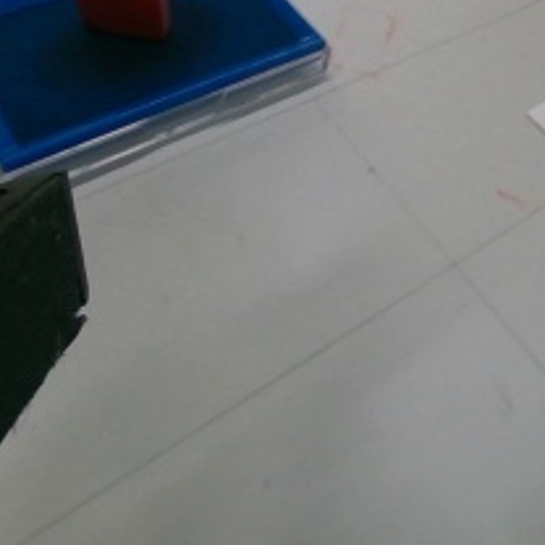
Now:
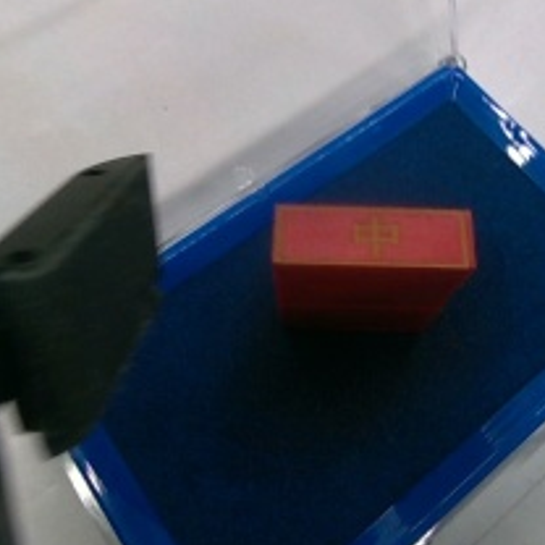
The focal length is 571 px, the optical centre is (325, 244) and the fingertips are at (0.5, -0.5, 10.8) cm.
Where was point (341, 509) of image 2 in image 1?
[95, 104]
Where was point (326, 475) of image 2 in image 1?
[91, 90]
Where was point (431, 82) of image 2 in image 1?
out of view
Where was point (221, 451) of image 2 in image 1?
[35, 73]
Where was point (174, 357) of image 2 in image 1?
[19, 33]
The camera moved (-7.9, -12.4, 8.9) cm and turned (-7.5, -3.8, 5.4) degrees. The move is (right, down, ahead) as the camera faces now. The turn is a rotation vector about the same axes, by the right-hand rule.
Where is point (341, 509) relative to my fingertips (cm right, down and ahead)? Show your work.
Match in image 1: (95, 104)
Lens distortion: small
Corrected for the turn = (95, 104) rotated by (7.5, 3.8, -5.4) degrees = (114, 48)
Parallax in y = 48 - 509 = -461 px
Pixels from centre = 48 - 244 = -196 px
Depth = (focal length * move down - pixels from centre * move ahead) / parallax = (571 * (-12.4) - (-196) * 8.9) / (-461) = (-7080.4 - (-1744.4)) / (-461) = -5336 / (-461) = 11.6 cm
Right of the camera = (x - centre x) * depth / focal length = (341 - 325) * 11.6 / 571 = 0.3 cm
Down from the camera = (y - centre y) * depth / focal length = (509 - 244) * 11.6 / 571 = 5.4 cm
Offset = (right, down, depth) - fingertips = (0.3, 5.4, 11.6) - (0.5, -0.5, 10.8) = (-0.2, 5.9, 0.8) cm
Between the fingers? no
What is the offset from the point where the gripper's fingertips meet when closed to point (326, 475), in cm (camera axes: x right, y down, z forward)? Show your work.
Match in image 1: (91, 90)
Lens distortion: small
Corrected for the turn = (91, 90) rotated by (7.5, 3.8, -5.4) degrees = (108, 34)
Parallax in y = 34 - 475 = -441 px
Pixels from centre = 34 - 244 = -210 px
Depth = (focal length * move down - pixels from centre * move ahead) / parallax = (571 * (-12.4) - (-210) * 8.9) / (-441) = (-7080.4 - (-1869)) / (-441) = -5211.4 / (-441) = 11.8 cm
Right of the camera = (x - centre x) * depth / focal length = (326 - 325) * 11.8 / 571 = 0.0 cm
Down from the camera = (y - centre y) * depth / focal length = (475 - 244) * 11.8 / 571 = 4.8 cm
Offset = (right, down, depth) - fingertips = (0.0, 4.8, 11.8) - (0.5, -0.5, 10.8) = (-0.5, 5.3, 1.0) cm
Between the fingers? no
